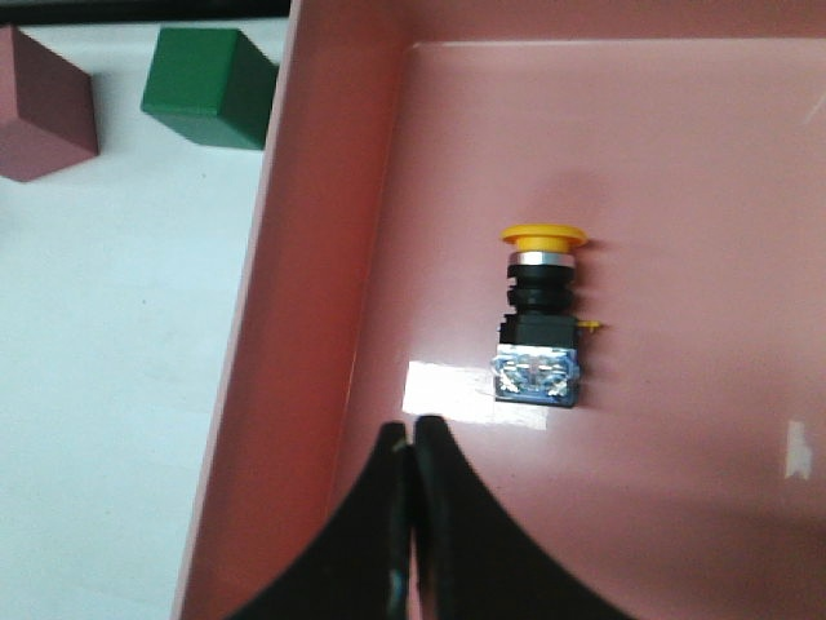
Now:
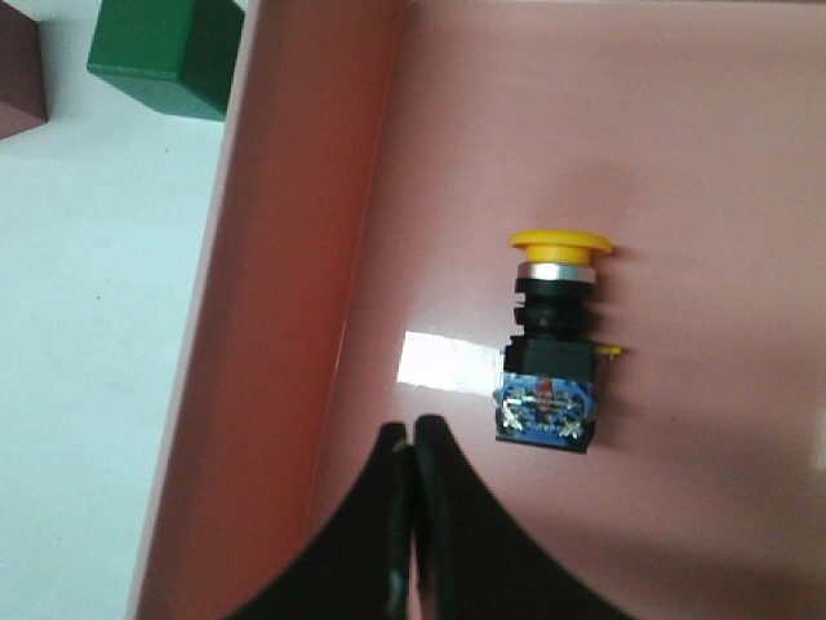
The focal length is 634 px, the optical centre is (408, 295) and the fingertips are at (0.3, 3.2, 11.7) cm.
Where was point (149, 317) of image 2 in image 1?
[189, 317]
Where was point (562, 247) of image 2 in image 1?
[545, 237]
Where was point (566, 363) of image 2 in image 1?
[552, 333]
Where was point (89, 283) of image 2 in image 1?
[135, 290]
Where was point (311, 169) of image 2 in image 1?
[334, 184]
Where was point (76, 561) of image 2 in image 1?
[130, 535]
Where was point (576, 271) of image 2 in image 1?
[557, 258]
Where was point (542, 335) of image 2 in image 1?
[531, 311]
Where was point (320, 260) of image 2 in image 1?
[340, 263]
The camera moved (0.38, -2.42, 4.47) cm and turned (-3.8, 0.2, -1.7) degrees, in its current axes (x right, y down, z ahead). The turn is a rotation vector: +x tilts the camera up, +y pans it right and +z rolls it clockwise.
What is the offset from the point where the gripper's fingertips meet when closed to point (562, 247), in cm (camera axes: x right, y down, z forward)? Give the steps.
Same point in image 1: (545, 237)
Lens distortion: small
With the camera's turn undone = (545, 237) rotated by (3.8, -0.2, 1.7) degrees = (546, 198)
Disparity in y = 198 - 247 = -49 px
Pixels from centre = 198 - 295 = -97 px
Depth = (focal length · move down - pixels from centre · move ahead) / disparity = (634 · (-2.42) - (-97) · 4.47) / (-49) = (-1534.28 - (-433.59)) / (-49) = -1100.69 / (-49) = 22.5 cm
Right of the camera = (x - centre x) · depth / focal length = (562 - 408) · 22.5 / 634 = 5.5 cm
Down from the camera = (y - centre y) · depth / focal length = (247 - 295) · 22.5 / 634 = -1.7 cm
From the fingertips = (right, down, depth) - fingertips = (5.5, -1.7, 22.5) - (0.3, 3.2, 11.7) = (5.2, -4.9, 10.8) cm
Between the fingers? no
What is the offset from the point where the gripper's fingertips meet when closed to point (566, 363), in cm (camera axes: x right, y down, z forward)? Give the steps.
Same point in image 1: (552, 333)
Lens distortion: small
With the camera's turn undone = (552, 333) rotated by (3.8, -0.2, 1.7) degrees = (549, 295)
Disparity in y = 295 - 363 = -68 px
Pixels from centre = 295 - 295 = 0 px
Depth = (focal length · move down - pixels from centre · move ahead) / disparity = (634 · (-2.42) - 0 · 4.47) / (-68) = (-1534.28 - 0) / (-68) = -1534.28 / (-68) = 22.6 cm
Right of the camera = (x - centre x) · depth / focal length = (566 - 408) · 22.6 / 634 = 5.6 cm
Down from the camera = (y - centre y) · depth / focal length = (363 - 295) · 22.6 / 634 = 2.4 cm
From the fingertips = (right, down, depth) - fingertips = (5.6, 2.4, 22.6) - (0.3, 3.2, 11.7) = (5.3, -0.8, 10.9) cm
Between the fingers? no
